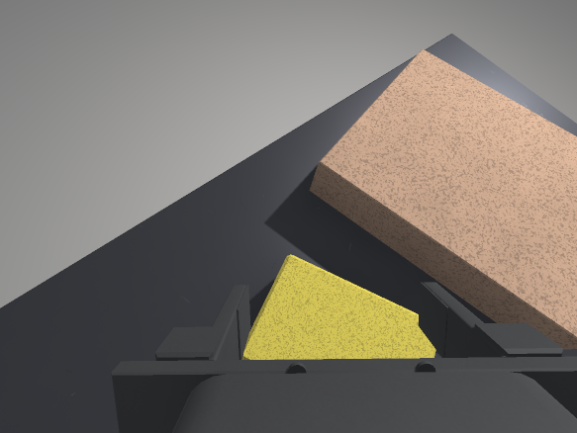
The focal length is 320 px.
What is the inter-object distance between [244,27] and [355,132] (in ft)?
5.798

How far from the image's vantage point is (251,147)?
1.374 m

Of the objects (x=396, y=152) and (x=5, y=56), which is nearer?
(x=396, y=152)

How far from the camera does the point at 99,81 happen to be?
4.726 feet

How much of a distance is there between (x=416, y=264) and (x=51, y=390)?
25.4cm

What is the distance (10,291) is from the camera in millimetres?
1025

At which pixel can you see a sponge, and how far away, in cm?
(331, 320), 18.7 cm

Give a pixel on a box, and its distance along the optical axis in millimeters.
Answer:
[479, 198], 233 millimeters

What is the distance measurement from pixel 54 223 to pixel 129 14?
3.882 ft

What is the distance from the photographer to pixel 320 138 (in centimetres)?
29.5

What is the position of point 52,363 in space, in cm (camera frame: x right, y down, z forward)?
(-14.3, 8.9, 19.5)

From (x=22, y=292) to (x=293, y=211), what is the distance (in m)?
1.175

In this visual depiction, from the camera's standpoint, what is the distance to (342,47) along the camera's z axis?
1.730m

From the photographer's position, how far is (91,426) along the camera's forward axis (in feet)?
0.602

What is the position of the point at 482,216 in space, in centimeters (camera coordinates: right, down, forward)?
(13.9, 0.0, 22.7)

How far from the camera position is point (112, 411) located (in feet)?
0.615

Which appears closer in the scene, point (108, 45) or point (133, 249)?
point (133, 249)

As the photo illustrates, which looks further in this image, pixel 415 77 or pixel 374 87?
pixel 374 87

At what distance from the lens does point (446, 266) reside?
225 mm
